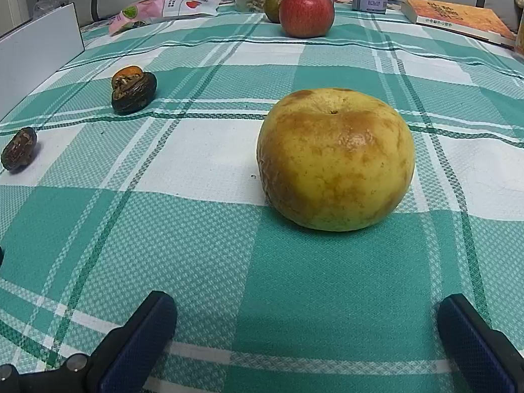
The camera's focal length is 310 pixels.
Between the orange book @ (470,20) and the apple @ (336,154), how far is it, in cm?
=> 53.8
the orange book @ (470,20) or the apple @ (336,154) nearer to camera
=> apple
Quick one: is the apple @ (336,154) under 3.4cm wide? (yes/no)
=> no
